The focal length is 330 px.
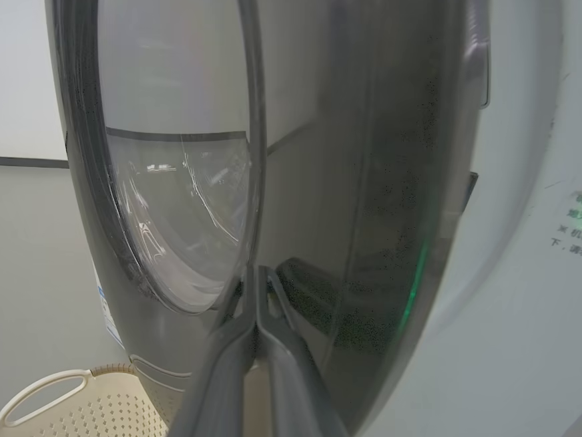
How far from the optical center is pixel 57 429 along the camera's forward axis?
36.3cm

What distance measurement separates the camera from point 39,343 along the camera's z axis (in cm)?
51.9

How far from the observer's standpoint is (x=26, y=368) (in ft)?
1.559

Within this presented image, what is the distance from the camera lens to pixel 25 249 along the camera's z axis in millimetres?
729

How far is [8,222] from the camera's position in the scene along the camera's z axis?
2.666 feet

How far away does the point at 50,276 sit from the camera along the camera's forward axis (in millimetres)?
665

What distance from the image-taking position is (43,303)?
0.599 meters
